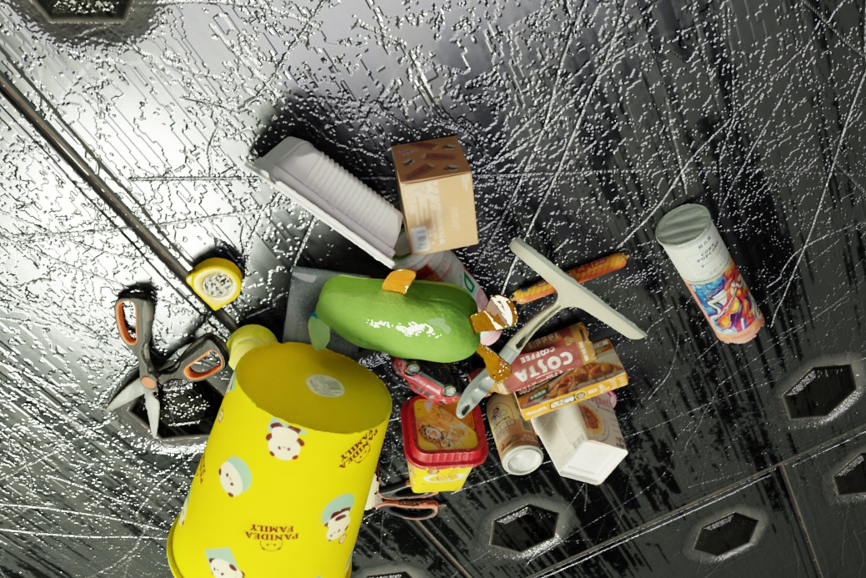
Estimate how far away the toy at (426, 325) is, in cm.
88.1
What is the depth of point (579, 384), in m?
1.059
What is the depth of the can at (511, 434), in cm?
108.6
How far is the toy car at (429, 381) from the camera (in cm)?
103.7
